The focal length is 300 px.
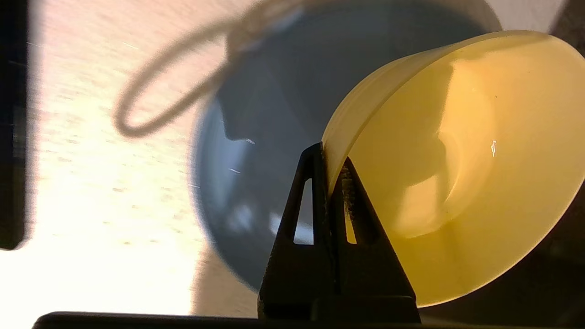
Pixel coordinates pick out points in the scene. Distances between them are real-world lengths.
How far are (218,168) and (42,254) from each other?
6.17 inches

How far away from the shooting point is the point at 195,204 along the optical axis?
211 mm

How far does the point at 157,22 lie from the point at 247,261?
16.7 centimetres

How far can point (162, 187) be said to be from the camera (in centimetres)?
21.0

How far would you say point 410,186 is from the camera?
0.621 ft

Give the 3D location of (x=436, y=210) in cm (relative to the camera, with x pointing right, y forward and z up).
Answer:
(9.5, 19.8, -2.8)

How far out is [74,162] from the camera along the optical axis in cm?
20.1

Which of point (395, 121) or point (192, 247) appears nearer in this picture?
point (395, 121)

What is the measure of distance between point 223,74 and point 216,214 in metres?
0.094

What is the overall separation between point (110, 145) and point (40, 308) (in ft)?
0.509

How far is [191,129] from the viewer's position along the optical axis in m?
0.198

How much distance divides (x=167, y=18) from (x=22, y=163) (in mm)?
140

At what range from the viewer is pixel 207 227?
0.208m

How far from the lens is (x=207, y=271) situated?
0.234 meters

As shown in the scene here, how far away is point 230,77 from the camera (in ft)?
0.616

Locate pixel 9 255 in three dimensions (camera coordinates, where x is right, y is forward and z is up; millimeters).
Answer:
(-213, 218, -65)

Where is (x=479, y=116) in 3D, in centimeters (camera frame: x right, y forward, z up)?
(10.7, 17.0, 3.0)

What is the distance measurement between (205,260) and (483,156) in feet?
0.683

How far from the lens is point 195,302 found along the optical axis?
241 millimetres
